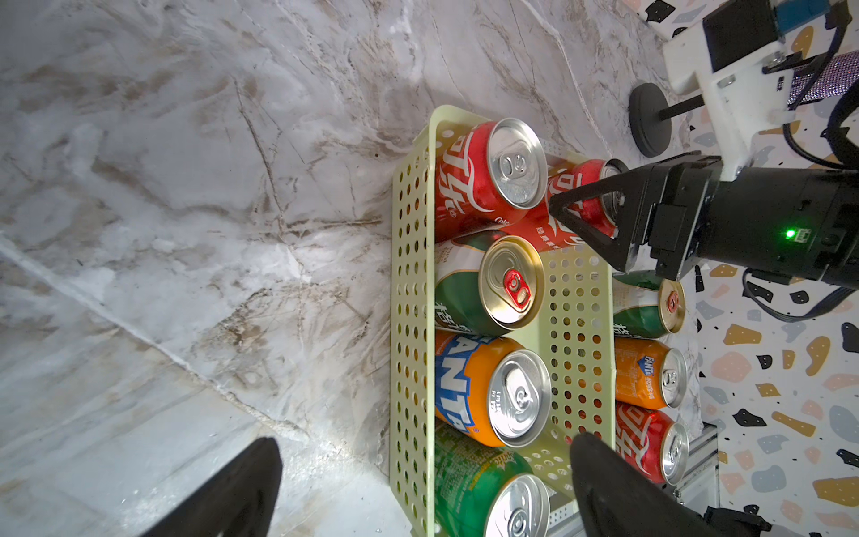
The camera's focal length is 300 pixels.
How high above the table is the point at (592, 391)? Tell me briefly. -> It's 63mm up.
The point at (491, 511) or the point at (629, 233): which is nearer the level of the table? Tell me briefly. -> The point at (491, 511) is lower.
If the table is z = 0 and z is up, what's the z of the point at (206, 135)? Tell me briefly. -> Its height is 0mm.
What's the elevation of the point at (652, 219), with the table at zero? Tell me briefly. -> Its height is 155mm.
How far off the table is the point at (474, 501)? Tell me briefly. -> It's 104mm up.
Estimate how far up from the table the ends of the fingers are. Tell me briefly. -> The drop is 162mm.
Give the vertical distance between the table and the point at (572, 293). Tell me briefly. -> It's 47mm up.
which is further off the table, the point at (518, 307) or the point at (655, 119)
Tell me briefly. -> It's the point at (518, 307).
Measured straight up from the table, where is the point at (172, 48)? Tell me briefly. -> Its height is 0mm.
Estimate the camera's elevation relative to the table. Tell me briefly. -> The camera is at 246mm.
